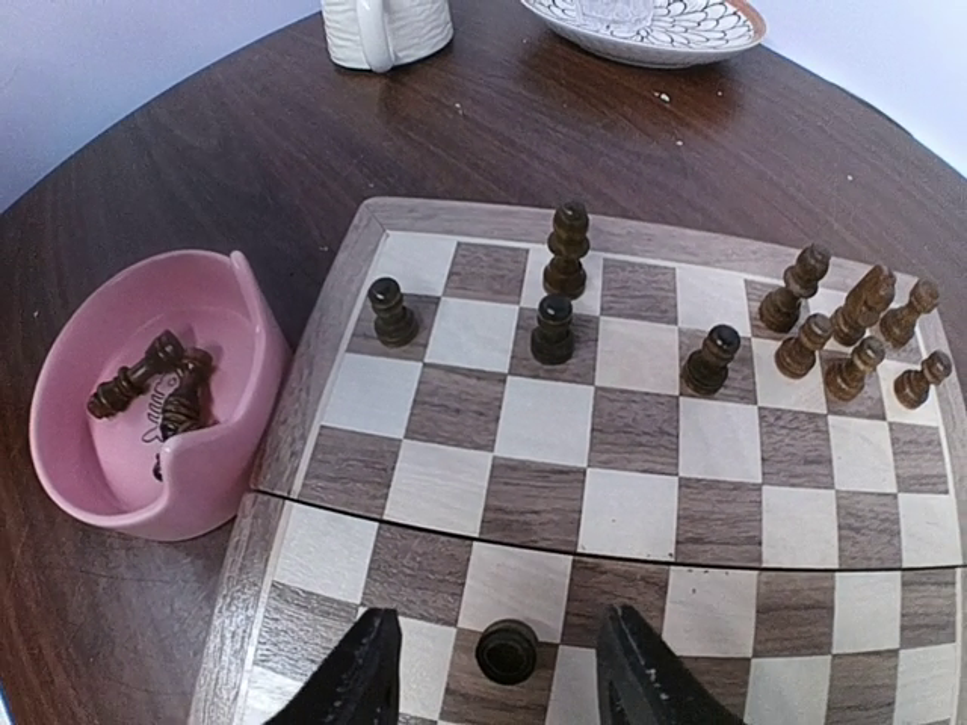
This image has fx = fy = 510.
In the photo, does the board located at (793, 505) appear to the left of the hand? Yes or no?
No.
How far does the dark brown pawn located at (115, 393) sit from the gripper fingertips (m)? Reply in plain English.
The distance from the fingertips to the dark brown pawn located at (115, 393) is 0.199 m.
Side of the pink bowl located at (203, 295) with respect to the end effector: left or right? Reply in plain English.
From the hand's current position, the pink bowl located at (203, 295) is to the left.
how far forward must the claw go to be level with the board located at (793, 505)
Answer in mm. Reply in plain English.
In the pointing direction, the distance still to close between the jaws and the board located at (793, 505) is 54 mm.
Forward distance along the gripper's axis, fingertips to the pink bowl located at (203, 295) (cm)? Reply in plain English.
The along-axis distance from the fingertips to the pink bowl located at (203, 295) works out to 14.8 cm.
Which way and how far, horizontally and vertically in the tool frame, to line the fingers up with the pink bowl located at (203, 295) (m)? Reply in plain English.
The sideways and vertical offset from the gripper's axis to the pink bowl located at (203, 295) is 0.139 m to the left and 0.028 m up.
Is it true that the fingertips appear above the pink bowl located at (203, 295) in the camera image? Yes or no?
No.
